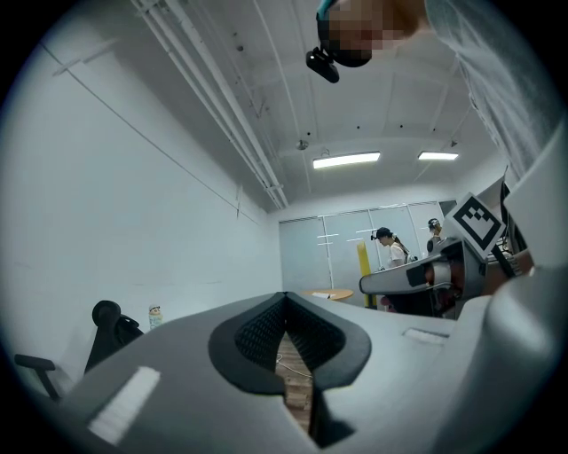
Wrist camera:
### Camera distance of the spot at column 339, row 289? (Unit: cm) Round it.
224 centimetres

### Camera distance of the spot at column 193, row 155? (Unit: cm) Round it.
128 centimetres

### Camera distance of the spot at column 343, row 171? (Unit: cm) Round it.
333 centimetres

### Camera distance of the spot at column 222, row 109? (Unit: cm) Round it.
109 centimetres

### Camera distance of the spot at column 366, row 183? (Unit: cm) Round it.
308 centimetres

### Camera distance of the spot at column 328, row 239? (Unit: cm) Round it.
288 centimetres

